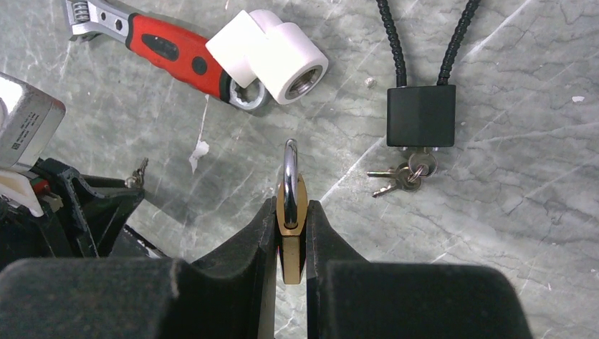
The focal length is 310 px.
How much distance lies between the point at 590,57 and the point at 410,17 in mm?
82

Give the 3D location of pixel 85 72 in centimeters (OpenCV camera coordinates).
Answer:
(-21.1, -9.6, 30.8)

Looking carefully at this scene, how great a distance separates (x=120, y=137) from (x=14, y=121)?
15.7 cm

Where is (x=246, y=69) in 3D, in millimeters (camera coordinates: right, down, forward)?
(-31, -58, 180)

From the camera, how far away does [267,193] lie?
0.236m

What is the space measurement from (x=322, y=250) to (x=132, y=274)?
0.058 metres

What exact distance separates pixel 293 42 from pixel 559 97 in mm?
133

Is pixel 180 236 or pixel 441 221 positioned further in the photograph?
pixel 180 236

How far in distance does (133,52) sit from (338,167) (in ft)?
0.681

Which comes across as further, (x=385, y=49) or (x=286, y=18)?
(x=286, y=18)

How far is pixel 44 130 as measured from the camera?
17.1cm

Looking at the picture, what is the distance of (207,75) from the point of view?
0.719 ft

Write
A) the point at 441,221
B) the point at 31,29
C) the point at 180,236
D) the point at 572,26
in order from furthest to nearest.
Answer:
the point at 31,29 > the point at 180,236 > the point at 441,221 > the point at 572,26

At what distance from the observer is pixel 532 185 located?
15.5cm

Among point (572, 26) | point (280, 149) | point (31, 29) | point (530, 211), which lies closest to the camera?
point (572, 26)

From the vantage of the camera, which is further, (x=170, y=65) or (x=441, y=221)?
(x=170, y=65)

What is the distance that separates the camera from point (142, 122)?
11.22 inches

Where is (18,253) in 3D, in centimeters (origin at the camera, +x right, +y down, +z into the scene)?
(-16.5, 4.9, 18.4)

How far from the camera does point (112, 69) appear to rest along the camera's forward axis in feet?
0.945

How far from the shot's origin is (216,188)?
10.22 inches

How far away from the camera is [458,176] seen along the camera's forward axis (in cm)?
17.1

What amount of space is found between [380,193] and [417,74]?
0.072 meters

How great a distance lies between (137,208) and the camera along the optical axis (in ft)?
1.045
